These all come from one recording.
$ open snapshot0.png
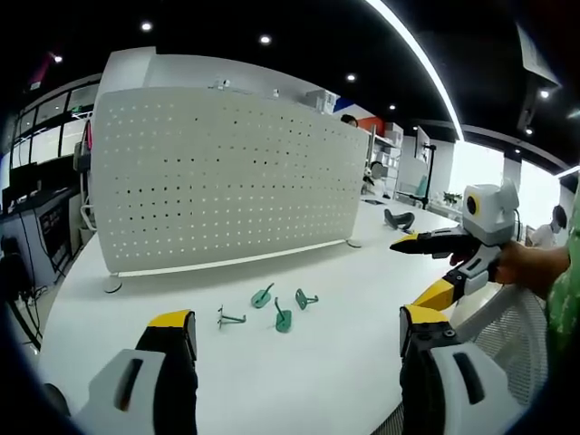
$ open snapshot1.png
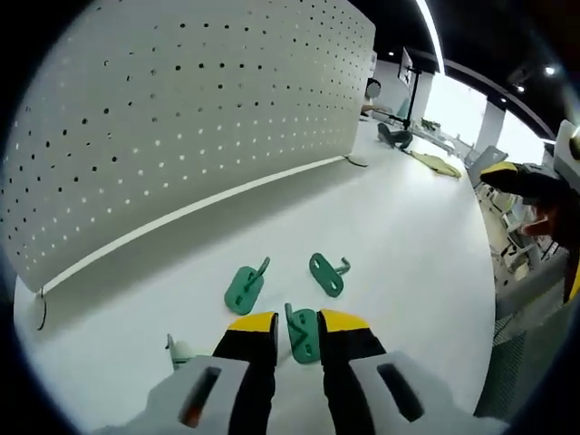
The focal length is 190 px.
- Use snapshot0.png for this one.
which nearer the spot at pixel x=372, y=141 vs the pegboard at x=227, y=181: The pegboard at x=227, y=181
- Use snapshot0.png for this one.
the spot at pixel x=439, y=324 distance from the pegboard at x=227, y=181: 37.9 centimeters
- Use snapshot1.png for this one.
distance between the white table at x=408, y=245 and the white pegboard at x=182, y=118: 31.2 centimeters
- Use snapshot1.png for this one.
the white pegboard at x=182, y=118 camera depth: 15.3 centimeters
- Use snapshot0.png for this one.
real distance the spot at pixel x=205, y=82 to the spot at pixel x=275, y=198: 273.3 centimeters
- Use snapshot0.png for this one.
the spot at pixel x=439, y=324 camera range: 6.7 centimeters
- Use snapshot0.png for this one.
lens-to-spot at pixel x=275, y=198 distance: 43.2 centimeters
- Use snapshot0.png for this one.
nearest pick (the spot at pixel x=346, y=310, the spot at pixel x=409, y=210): The spot at pixel x=346, y=310
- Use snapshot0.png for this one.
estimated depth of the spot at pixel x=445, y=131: 376.4 centimeters
